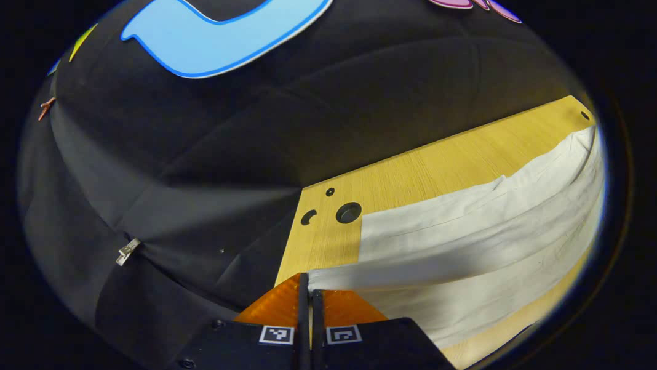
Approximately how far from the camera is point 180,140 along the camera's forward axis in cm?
30.4

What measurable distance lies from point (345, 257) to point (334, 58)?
348 mm

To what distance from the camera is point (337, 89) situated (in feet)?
0.871

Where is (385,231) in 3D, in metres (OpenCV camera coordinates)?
(0.096, 0.087, 0.311)

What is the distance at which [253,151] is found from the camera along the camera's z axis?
14.28 inches

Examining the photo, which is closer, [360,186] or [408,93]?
[408,93]

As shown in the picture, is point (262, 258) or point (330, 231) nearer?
point (330, 231)

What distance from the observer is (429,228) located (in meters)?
0.271

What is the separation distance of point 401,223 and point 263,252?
0.411 meters

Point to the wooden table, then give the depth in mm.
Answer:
(408,172), 387 mm

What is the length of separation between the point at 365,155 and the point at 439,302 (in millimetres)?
336

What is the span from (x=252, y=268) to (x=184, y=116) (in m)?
0.501

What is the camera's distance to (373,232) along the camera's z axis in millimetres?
320

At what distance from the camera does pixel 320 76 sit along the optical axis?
9.66 inches

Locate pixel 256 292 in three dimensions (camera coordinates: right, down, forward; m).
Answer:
(-0.226, 0.404, 0.526)

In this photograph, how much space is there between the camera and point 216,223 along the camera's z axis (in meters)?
0.452

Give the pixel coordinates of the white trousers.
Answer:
[470,249]

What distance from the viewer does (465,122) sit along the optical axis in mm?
325

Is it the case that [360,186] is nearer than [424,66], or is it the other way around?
[424,66]
